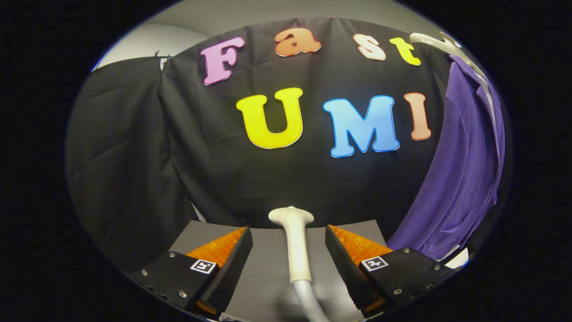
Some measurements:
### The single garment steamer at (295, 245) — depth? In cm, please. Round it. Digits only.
25

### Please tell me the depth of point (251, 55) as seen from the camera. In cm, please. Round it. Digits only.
58

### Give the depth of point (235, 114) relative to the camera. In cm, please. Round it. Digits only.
69

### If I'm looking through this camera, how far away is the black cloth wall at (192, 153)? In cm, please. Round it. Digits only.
70

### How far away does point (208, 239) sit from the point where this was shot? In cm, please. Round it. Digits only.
32

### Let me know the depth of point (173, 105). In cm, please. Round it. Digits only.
61

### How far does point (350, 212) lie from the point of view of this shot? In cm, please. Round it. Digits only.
77

